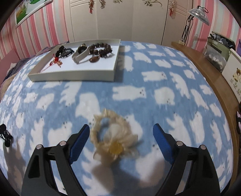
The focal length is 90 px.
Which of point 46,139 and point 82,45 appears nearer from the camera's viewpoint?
point 46,139

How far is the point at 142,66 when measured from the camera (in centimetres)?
26.5

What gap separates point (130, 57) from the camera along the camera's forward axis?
0.30m

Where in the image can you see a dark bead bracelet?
(100, 48)

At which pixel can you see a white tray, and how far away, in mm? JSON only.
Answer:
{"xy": [72, 75], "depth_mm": 206}

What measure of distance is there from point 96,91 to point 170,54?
0.36 meters

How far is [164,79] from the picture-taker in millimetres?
232

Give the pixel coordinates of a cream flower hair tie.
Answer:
[112,135]

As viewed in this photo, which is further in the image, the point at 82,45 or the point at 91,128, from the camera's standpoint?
the point at 82,45

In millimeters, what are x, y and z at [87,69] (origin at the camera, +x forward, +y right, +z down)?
(252, -98, -89)

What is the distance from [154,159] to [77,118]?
156mm

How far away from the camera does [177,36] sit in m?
0.84

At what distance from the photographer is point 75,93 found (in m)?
0.20

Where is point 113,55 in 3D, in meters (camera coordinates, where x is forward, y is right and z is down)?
(0.301, -0.026, -0.152)

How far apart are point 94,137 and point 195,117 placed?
22.2cm

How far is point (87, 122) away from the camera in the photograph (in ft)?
0.52

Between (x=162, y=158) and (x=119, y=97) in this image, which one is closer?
(x=162, y=158)

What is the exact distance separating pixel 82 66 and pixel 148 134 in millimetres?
258

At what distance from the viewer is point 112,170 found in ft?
0.36

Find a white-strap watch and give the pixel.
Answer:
(80, 52)

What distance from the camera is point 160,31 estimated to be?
0.83 meters

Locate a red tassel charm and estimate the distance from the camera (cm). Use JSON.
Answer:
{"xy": [56, 60], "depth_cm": 27.8}

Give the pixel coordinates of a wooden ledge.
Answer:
[211,72]
